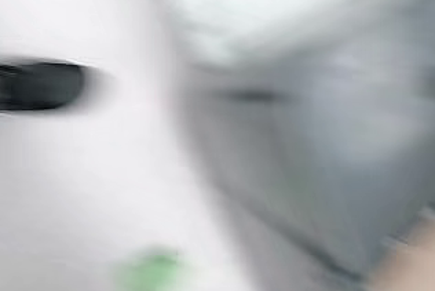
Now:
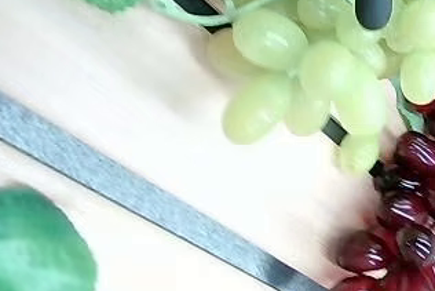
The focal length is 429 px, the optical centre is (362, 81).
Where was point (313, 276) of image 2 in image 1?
out of view
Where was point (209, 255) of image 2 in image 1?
out of view
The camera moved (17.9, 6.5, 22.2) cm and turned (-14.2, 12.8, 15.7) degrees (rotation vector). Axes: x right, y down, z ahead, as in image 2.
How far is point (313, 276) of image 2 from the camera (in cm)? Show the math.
In image 1: out of view, so can't triangulate
Depth by eye ≈ 23.4 cm
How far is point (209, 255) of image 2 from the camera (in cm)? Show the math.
In image 1: out of view, so can't triangulate
Depth by eye ≈ 19.7 cm
